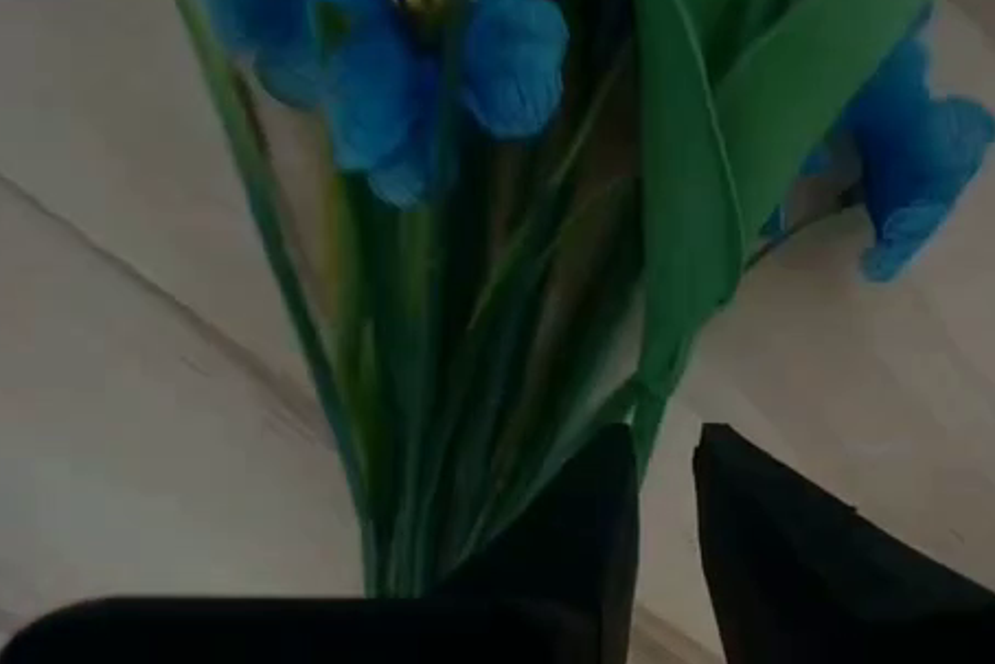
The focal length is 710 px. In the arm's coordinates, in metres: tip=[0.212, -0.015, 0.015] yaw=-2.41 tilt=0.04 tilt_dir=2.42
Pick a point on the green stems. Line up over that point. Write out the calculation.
Green stems: at (470, 406)
Going straight down, the gripper lands at: (664, 410)
Error right in the image ≈ -0.034 m
Error up in the image ≈ -0.002 m
Image right, in the arm's axes = (cos(yaw), sin(yaw)) = (cos(-2.41), sin(-2.41)) = (-0.744, -0.668)
Image up, in the arm's axes = (-sin(yaw), cos(yaw)) = (0.668, -0.744)
Move = error right · image right + error up · image up = -0.034 · (-0.744, -0.668) + (-0.002) · (0.668, -0.744) = (0.024, 0.024) m
New position = tip + move = (0.212, -0.015) + (0.024, 0.024) = (0.236, 0.009) m
Length of the move = √(0.024² + 0.024²) = 0.034 m
Lined up before moving (within 0.02 m)? 0.034 ≥ 0.02, so no
